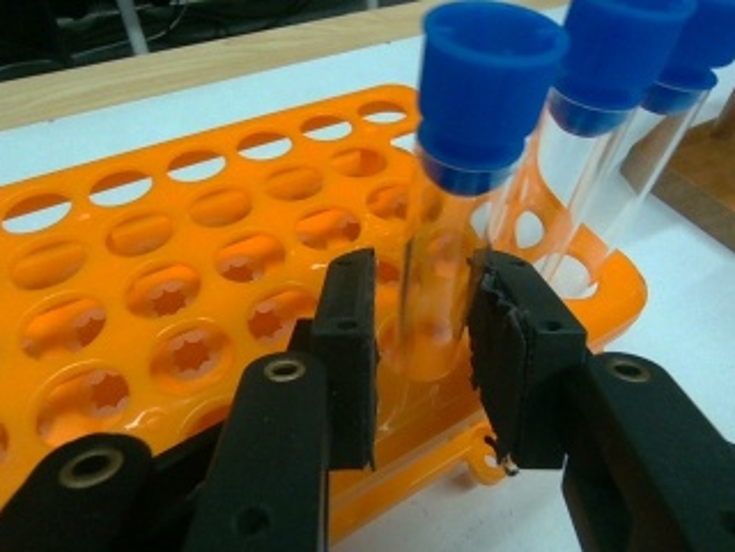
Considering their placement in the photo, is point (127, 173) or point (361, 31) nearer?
point (127, 173)

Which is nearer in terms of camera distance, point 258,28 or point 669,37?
point 669,37

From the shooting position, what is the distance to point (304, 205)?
0.144 metres

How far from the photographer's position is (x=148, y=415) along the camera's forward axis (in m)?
0.101

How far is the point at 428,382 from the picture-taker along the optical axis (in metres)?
0.095

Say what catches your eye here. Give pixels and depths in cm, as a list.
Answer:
- orange rack [122, 300]: 12.1 cm

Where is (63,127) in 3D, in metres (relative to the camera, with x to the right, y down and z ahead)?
(-0.152, -0.074, 0.251)

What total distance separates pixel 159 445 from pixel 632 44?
96 millimetres

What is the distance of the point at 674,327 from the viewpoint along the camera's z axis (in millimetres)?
177

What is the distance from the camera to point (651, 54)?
0.217 feet

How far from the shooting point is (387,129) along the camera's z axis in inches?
6.73

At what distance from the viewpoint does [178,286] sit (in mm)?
128

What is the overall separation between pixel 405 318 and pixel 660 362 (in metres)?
0.127

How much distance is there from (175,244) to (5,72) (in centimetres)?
184.8

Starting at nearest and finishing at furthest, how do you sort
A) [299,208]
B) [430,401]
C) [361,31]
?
1. [430,401]
2. [299,208]
3. [361,31]

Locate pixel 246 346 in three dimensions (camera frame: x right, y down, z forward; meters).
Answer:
(-0.027, 0.016, 0.113)

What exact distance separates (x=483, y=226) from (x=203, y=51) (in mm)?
349

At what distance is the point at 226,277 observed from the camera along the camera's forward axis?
129 mm
